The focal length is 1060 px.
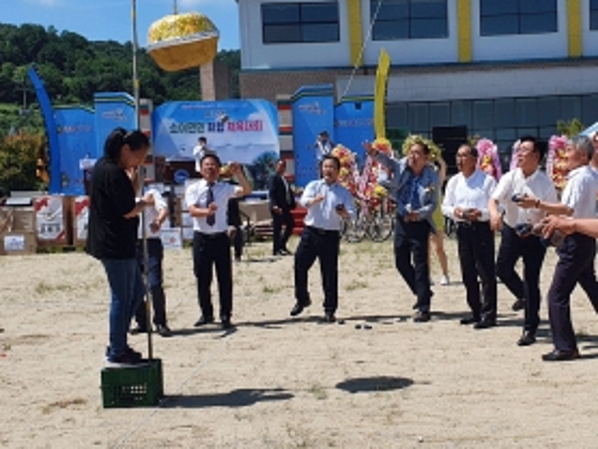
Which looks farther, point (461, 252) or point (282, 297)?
point (282, 297)

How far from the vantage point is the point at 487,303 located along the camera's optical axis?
35.4 ft

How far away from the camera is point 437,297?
1357 centimetres

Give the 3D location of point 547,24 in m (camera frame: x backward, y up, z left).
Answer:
(-42.98, 8.21, -10.17)

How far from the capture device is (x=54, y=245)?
25147mm

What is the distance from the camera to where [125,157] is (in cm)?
829

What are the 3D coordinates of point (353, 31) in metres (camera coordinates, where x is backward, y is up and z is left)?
(-43.21, 7.83, -2.25)

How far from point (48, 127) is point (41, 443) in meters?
23.9

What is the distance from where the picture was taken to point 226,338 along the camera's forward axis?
433 inches

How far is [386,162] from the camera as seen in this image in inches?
481

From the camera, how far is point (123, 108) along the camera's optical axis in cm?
2965

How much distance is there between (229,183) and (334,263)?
1.48 meters

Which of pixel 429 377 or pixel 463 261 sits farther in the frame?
pixel 463 261

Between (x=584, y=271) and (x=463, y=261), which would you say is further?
(x=463, y=261)

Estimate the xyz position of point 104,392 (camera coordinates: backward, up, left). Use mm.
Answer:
(-7856, -1222, 1405)

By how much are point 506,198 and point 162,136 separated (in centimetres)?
1913

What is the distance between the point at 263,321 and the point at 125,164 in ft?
13.9

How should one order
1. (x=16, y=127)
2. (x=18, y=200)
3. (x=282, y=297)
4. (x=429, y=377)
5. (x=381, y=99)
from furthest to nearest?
(x=16, y=127)
(x=18, y=200)
(x=381, y=99)
(x=282, y=297)
(x=429, y=377)

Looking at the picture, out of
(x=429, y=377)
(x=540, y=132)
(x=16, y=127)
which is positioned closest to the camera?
(x=429, y=377)

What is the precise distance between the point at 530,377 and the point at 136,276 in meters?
3.22

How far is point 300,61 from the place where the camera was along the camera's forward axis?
43.5 meters

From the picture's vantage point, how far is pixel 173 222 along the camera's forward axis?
24286mm

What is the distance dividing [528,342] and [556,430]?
3135 millimetres
